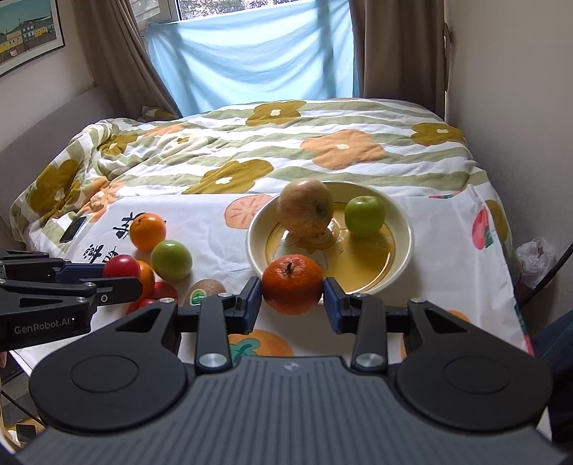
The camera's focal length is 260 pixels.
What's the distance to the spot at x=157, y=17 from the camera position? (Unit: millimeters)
1199 millimeters
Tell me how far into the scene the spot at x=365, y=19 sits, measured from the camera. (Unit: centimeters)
104.5 centimeters
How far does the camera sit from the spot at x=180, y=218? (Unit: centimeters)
42.5 centimeters
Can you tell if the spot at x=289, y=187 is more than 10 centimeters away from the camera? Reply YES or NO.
YES
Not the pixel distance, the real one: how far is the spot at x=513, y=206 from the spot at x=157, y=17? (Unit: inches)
84.6 inches
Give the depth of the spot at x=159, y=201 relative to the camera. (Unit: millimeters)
473 millimeters
